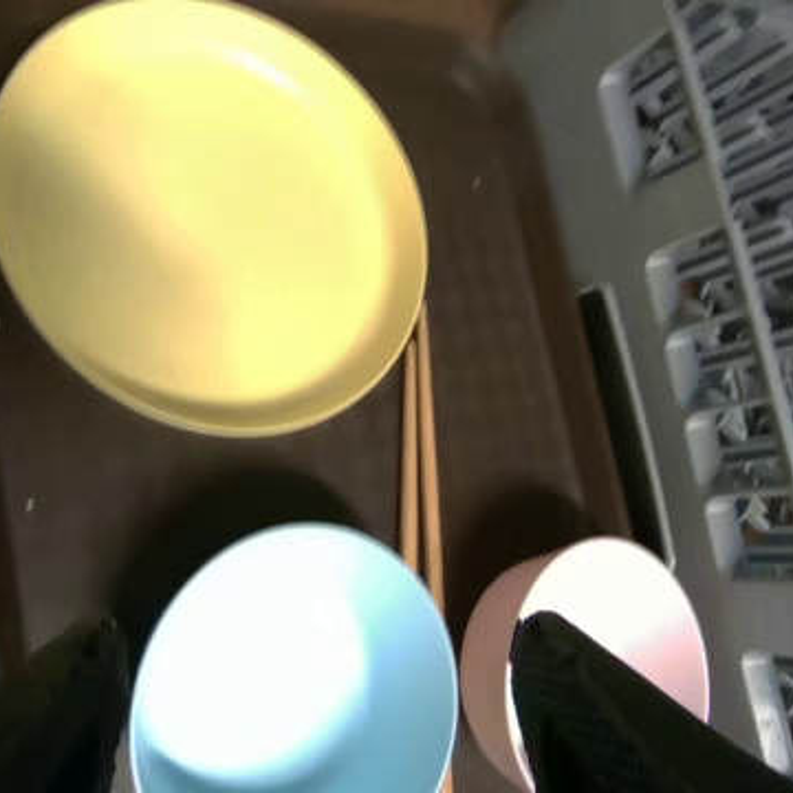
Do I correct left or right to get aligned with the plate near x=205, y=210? That's left.
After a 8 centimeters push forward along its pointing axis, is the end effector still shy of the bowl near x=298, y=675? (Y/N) Y
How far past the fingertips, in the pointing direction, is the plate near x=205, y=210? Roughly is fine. Roughly 23 centimeters.
